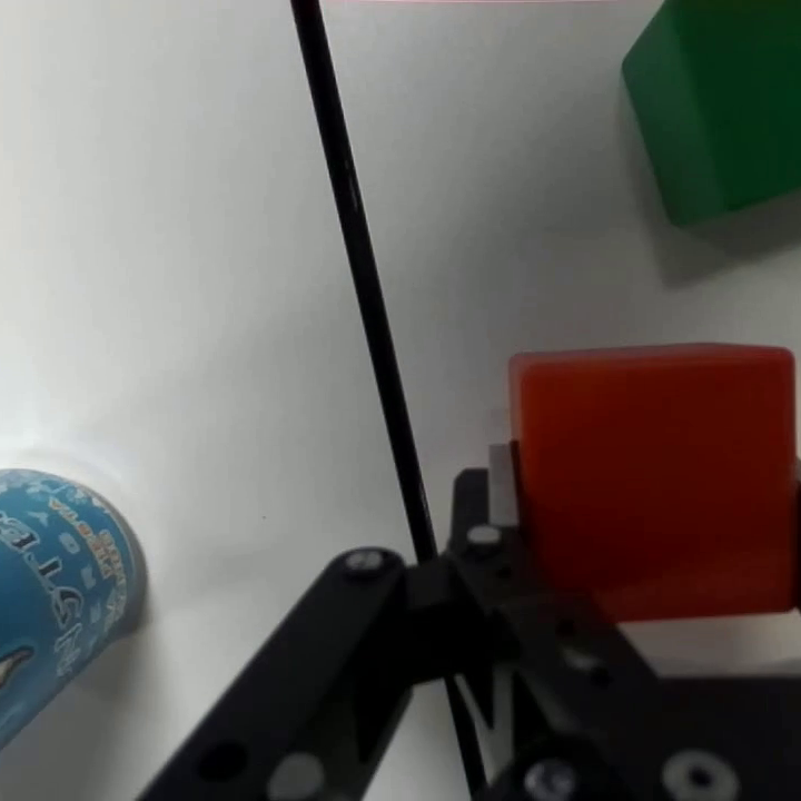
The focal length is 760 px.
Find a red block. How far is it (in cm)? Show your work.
Position in the image: (652, 426)
Edges: (519, 489), (793, 476)
Size in the image = sqrt((793 - 519)^2 + (489 - 476)^2) = 274 px
Real size ≈ 5.2 cm
Distance = focal length * real size / size in the image = 760 * 5.2 / 274 = 14.4 cm
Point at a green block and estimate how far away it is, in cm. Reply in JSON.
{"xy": [771, 87], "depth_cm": 17.0}
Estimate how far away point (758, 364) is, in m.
0.14
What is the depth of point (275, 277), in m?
0.23
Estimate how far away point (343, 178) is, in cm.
22.2
